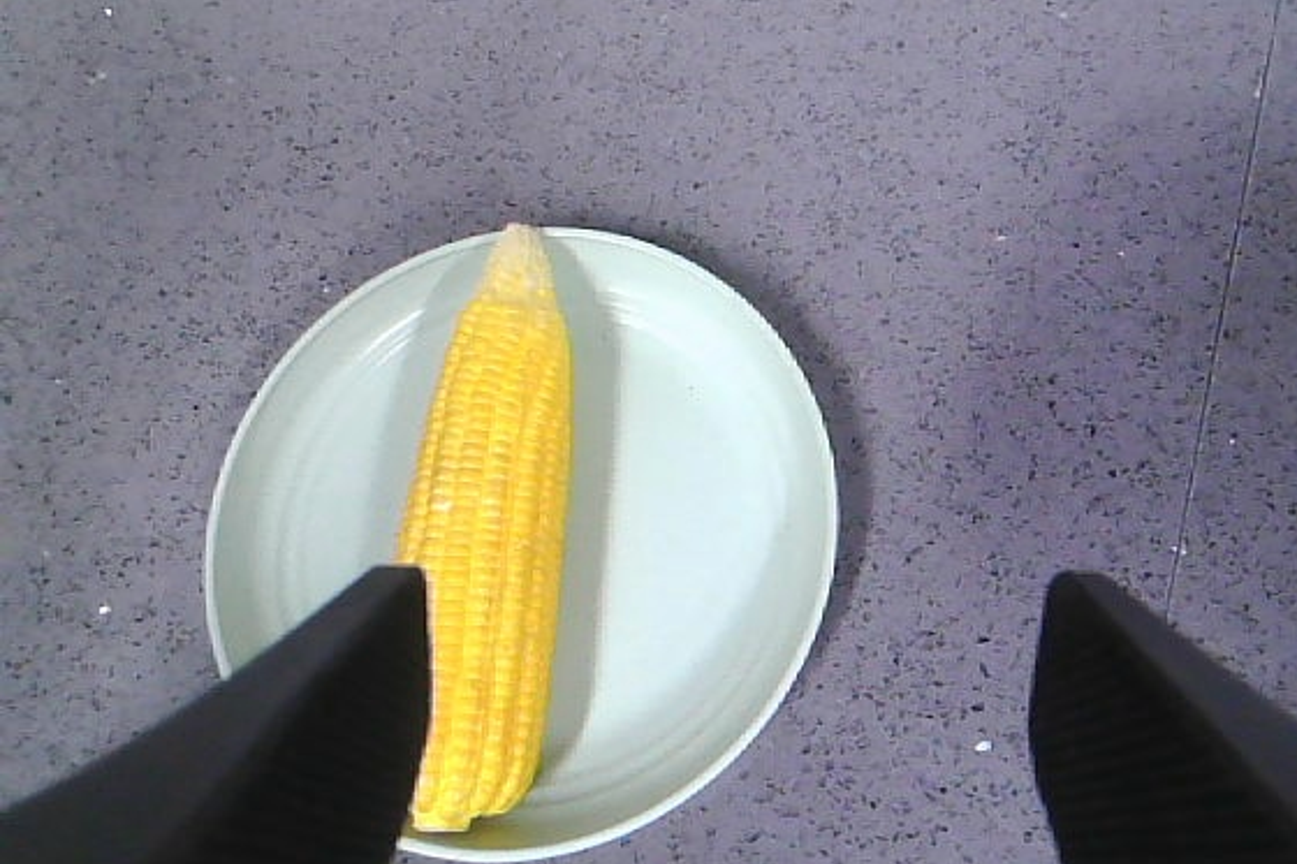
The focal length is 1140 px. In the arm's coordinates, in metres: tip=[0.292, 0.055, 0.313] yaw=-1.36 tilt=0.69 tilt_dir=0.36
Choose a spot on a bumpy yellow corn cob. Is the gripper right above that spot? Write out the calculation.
Bumpy yellow corn cob: pixel (487, 508)
Going straight down, the gripper lands at: (810, 707)
Error right in the picture ~ -0.090 m
Error up in the picture ~ 0.052 m
Picture right, in the arm's axes = (cos(yaw), sin(yaw)) = (cos(-1.36), sin(-1.36)) = (0.209, -0.978)
Picture up, in the arm's axes = (-sin(yaw), cos(yaw)) = (0.978, 0.209)
Move = error right * picture right + error up * picture up = -0.090 * (0.209, -0.978) + 0.052 * (0.978, 0.209) = (0.032, 0.099) m
Goal = tip + move = (0.292, 0.055) + (0.032, 0.099) = (0.324, 0.154) m
Distance to move = sqrt(0.032**2 + 0.099**2) = 0.104 m
Lined up (within 0.02 m)? 0.104 >= 0.02, so no
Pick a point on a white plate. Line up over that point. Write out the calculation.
White plate: pixel (702, 529)
Going straight down, the gripper lands at: (810, 707)
Error right in the picture ~ -0.034 m
Error up in the picture ~ 0.053 m
Picture right, in the arm's axes = (cos(yaw), sin(yaw)) = (cos(-1.36), sin(-1.36)) = (0.209, -0.978)
Picture up, in the arm's axes = (-sin(yaw), cos(yaw)) = (0.978, 0.209)
Move = error right * picture right + error up * picture up = -0.034 * (0.209, -0.978) + 0.053 * (0.978, 0.209) = (0.045, 0.044) m
Goal = tip + move = (0.292, 0.055) + (0.045, 0.044) = (0.337, 0.099) m
Distance to move = sqrt(0.045**2 + 0.044**2) = 0.063 m
Lined up before moving (within 0.02 m)? 0.063 >= 0.02, so no
